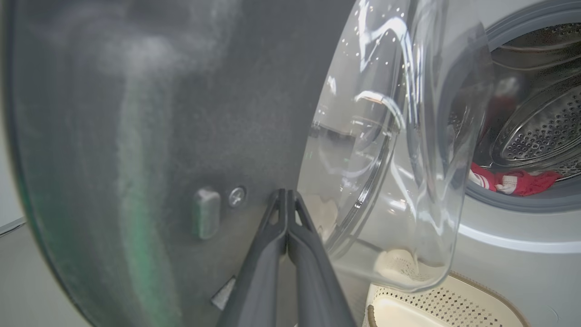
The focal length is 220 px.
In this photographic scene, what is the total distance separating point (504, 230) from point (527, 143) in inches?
14.12

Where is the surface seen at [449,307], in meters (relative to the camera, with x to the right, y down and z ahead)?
(0.362, 0.297, 0.493)

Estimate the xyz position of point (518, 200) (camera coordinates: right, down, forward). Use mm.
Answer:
(412, 41, 383)

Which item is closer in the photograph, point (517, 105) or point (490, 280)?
point (490, 280)

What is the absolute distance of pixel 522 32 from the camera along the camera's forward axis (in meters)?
0.30

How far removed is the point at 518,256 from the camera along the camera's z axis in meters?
0.41

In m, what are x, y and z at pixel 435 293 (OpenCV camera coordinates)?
(0.331, 0.265, 0.498)

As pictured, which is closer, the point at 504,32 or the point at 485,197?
the point at 504,32

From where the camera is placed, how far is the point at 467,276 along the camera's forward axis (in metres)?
0.48

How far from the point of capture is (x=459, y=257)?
18.58 inches

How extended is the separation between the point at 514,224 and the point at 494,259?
0.09 metres

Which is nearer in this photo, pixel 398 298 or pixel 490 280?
pixel 490 280

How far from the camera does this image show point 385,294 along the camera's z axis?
1.768 feet

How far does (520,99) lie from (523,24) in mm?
373

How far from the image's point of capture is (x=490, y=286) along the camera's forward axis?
464 mm

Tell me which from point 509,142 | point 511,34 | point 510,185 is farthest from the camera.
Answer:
point 509,142

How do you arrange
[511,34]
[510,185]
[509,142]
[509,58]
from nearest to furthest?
[511,34], [510,185], [509,58], [509,142]

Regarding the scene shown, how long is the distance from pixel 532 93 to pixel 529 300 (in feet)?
1.64

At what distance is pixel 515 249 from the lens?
402 millimetres

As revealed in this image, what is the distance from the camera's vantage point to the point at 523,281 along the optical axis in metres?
0.42

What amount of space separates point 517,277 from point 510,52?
0.52 metres

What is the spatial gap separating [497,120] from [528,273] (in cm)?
41.3

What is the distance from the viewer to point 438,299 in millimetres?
500
